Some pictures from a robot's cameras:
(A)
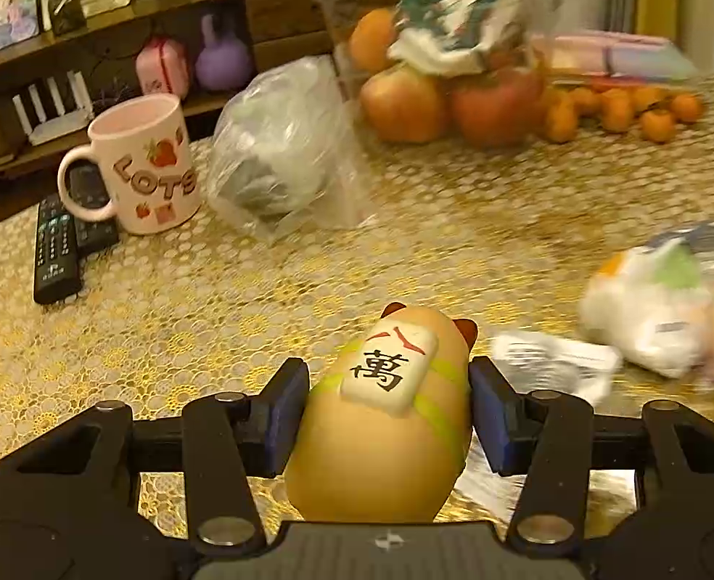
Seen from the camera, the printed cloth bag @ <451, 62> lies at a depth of 40.9 cm.
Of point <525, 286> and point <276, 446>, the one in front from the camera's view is point <276, 446>.
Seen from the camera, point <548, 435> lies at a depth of 8.8 cm.
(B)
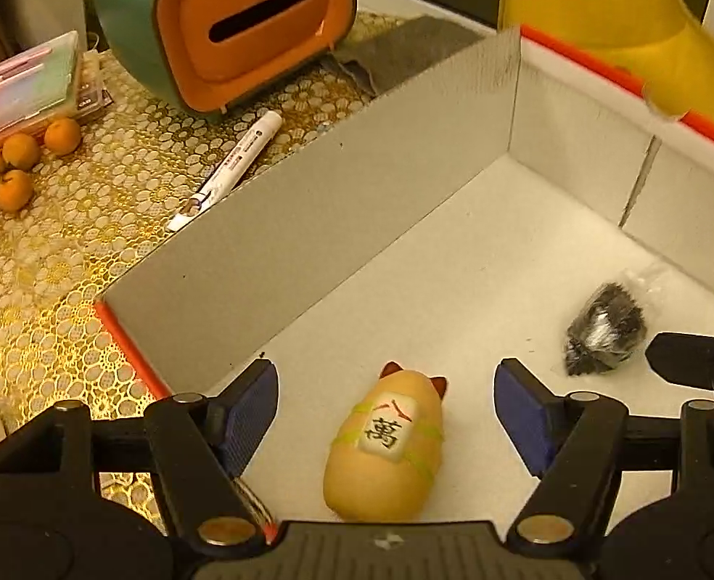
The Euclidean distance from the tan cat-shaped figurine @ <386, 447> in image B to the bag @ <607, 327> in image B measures 12.7 cm.
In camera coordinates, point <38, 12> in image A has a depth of 142.1 cm.
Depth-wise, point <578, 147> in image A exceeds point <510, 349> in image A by 17.4 cm.
